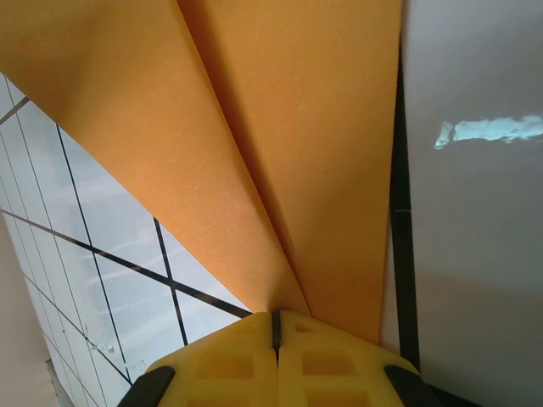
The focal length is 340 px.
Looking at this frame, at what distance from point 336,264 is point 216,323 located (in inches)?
2.60

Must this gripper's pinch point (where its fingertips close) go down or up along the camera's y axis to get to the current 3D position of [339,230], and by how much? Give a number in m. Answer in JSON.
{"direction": "up", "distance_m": 0.030}

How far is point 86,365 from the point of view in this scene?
33.8 cm

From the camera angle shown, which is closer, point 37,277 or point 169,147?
point 169,147

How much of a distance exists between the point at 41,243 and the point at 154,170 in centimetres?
31.3

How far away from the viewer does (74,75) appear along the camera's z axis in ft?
0.315

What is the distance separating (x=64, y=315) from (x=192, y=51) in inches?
14.85

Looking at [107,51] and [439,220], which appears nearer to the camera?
[439,220]

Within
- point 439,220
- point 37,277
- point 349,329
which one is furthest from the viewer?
point 37,277

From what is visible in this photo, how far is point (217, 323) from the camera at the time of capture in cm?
12.1

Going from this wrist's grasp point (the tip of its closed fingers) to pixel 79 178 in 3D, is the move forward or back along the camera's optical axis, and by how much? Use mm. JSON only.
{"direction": "forward", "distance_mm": 96}

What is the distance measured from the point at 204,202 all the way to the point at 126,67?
40 mm

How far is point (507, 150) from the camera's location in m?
0.047

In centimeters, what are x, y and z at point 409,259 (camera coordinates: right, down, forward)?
(2.6, 1.0, 6.2)

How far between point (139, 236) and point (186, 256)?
1.50 inches

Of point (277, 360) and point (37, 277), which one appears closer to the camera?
point (277, 360)

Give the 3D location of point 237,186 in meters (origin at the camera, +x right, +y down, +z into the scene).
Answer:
(-0.008, -0.005, 0.083)

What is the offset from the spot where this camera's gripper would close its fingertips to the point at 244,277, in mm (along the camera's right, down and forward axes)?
(-9, -15, 1)

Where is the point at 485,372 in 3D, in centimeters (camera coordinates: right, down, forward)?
(3.8, 2.9, 5.8)

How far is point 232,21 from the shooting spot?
0.069 meters

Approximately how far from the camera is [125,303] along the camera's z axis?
192 mm

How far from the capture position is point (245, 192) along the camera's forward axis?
0.082 m

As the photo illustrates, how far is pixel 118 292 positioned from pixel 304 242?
0.518ft

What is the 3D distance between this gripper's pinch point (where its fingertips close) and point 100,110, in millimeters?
82

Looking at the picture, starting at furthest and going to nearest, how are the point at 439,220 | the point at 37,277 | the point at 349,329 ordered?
1. the point at 37,277
2. the point at 349,329
3. the point at 439,220

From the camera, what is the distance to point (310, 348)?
7.0 cm

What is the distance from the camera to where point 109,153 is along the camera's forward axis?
4.10 inches
